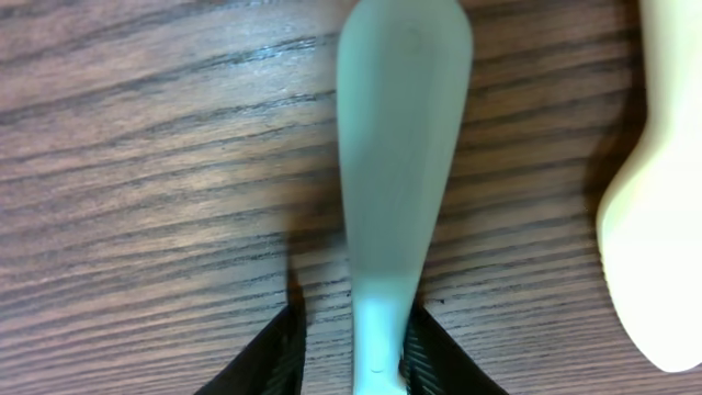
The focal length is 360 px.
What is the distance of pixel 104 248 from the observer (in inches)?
3.45

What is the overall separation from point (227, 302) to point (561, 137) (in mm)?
88

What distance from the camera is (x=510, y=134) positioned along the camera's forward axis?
70 millimetres

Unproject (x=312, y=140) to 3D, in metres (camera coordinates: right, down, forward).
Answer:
(-0.007, -0.011, 0.072)

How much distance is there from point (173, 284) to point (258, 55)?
6.4 cm

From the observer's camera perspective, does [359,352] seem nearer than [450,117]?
No

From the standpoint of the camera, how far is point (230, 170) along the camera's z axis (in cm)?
7.6

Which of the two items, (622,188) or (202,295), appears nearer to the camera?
(622,188)

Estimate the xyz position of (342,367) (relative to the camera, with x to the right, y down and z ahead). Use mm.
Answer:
(-2, 52, 108)

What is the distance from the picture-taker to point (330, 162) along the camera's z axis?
74 millimetres

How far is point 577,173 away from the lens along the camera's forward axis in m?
0.07

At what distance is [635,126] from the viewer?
6.8 centimetres

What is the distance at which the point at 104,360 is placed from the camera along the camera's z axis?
0.11 meters

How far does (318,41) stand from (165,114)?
0.03 metres

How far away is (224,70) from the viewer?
0.07 meters

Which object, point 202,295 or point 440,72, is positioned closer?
point 440,72

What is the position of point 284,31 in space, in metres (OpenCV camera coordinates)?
(-0.011, -0.029, 0.062)

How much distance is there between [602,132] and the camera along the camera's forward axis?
6.9cm

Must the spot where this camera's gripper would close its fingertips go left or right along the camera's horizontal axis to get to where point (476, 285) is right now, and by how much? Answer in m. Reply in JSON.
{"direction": "right", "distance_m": 0.033}

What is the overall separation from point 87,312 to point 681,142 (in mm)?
145

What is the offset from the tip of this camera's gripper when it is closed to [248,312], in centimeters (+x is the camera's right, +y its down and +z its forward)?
(-2.7, -0.3, 0.2)

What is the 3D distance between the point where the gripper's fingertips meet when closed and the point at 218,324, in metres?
0.04

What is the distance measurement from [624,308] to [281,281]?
8.5 centimetres

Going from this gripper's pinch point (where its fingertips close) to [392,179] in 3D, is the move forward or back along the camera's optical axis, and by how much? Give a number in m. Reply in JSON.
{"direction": "back", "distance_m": 0.019}

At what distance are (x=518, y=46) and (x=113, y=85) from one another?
0.247ft
